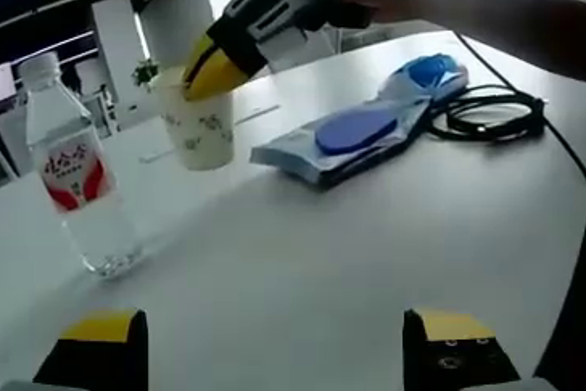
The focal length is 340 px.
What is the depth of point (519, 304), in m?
0.12
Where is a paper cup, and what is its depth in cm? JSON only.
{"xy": [198, 126], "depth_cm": 26.9}
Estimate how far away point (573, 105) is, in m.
0.30
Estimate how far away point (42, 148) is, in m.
0.19
